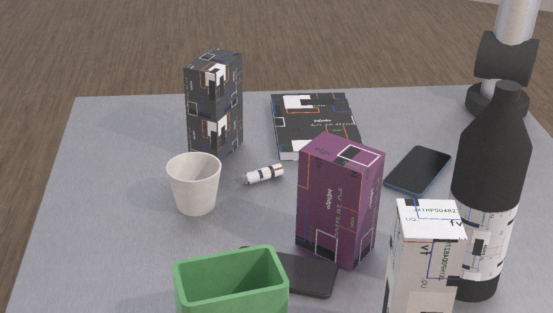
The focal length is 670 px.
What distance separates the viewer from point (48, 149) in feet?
8.809

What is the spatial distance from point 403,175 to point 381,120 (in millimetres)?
215

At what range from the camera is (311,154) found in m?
0.924

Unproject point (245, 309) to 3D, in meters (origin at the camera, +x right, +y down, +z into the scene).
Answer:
(-0.038, 0.187, 0.820)

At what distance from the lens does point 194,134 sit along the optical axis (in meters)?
1.196

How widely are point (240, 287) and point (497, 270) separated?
0.347m

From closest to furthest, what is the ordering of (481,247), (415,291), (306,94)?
(415,291) < (481,247) < (306,94)

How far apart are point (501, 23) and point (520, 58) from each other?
7.9 centimetres

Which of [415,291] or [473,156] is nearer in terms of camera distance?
[415,291]

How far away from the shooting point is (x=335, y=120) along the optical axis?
131.5cm

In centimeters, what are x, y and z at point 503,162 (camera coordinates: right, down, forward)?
(27.2, 0.7, 80.5)

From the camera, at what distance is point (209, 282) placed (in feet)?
2.909

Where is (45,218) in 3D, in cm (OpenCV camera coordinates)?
(-36.9, 9.8, 107.1)

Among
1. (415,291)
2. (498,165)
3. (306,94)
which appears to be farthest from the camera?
(306,94)

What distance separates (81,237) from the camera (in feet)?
3.389

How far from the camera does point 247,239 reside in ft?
3.393

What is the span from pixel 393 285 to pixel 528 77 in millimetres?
710

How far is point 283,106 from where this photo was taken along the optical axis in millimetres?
1362

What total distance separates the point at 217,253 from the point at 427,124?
0.640m

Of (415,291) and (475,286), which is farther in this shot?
(475,286)

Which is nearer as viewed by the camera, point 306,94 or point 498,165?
point 498,165

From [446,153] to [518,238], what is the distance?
256 mm

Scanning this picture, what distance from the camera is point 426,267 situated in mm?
732
